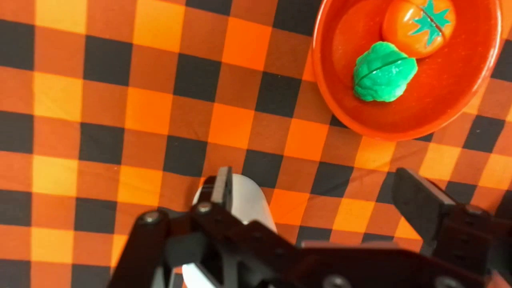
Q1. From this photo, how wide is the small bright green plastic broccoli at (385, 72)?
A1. Around 0.052 metres

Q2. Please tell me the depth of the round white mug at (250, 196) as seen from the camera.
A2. Around 0.278 metres

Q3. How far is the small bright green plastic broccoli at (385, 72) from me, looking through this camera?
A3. Around 0.249 metres

